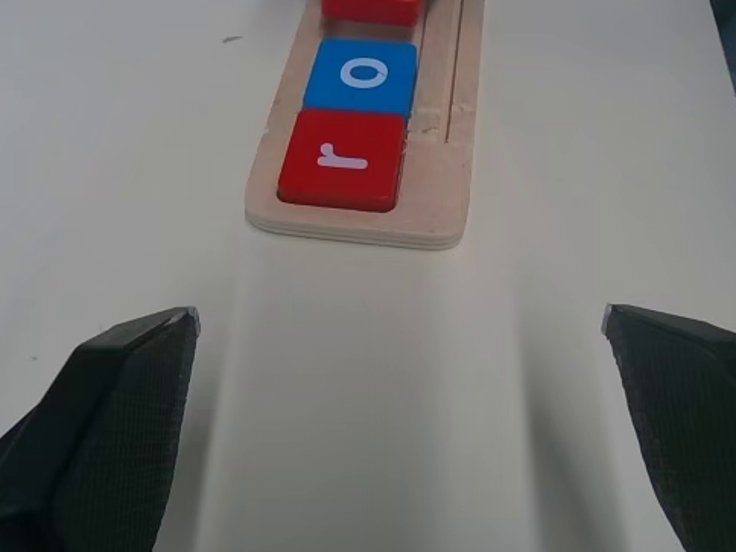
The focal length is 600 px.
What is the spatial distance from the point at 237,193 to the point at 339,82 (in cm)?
4.4

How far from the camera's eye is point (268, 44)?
0.667 ft

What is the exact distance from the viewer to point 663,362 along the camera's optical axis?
8.8 centimetres

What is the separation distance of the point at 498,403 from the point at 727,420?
63mm

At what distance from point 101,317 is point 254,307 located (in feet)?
0.127

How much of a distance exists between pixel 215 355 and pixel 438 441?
55 mm

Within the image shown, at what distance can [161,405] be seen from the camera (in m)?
0.086

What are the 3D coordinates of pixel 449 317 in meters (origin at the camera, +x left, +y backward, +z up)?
(-0.019, -0.146, -0.010)

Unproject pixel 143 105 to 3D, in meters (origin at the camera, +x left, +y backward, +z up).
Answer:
(0.072, -0.189, 0.054)

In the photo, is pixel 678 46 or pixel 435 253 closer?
pixel 435 253

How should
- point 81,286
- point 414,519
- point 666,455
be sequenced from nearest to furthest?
point 666,455 → point 414,519 → point 81,286

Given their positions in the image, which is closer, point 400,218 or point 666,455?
point 666,455

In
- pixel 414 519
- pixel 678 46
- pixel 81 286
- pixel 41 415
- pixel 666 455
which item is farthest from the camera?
pixel 678 46

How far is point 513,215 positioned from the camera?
0.529 ft

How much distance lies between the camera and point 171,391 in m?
0.091

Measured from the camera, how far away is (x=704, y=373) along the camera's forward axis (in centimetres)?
7.8

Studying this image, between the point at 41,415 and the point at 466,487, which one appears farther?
the point at 466,487

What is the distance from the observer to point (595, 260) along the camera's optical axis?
15.3cm

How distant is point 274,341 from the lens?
143mm

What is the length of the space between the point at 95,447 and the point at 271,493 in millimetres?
65

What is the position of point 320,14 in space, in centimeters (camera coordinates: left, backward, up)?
(1.6, -20.4, 9.0)

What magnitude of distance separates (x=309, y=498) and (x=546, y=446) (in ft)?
0.168

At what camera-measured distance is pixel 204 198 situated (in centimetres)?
16.8
